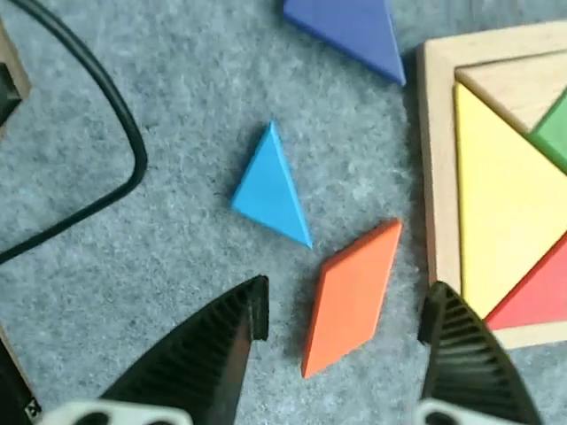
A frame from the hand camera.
**Quick one: the orange parallelogram located at (x=350, y=297) or the purple triangle located at (x=350, y=27), which is farther out from the camera?**
The orange parallelogram, I'd say.

**So how far away from us is the yellow triangle located at (x=496, y=204) in this picture? A rough figure will do.**
About 15 cm from the camera.

**From the camera, how far is the light blue triangle located at (x=270, y=189)? A rough figure will do.**
14 cm.

**Judge whether the square wooden tray located at (x=436, y=159) lies more than 30 cm away from the camera.**
No.

**Compute the depth of the spot at pixel (x=419, y=287) in camera coordinates. A rough figure will do.**
17 cm or so.

**Estimate the distance from the camera to the spot at pixel (x=548, y=412). A rough figure will do.**
The spot at pixel (x=548, y=412) sits about 19 cm away.

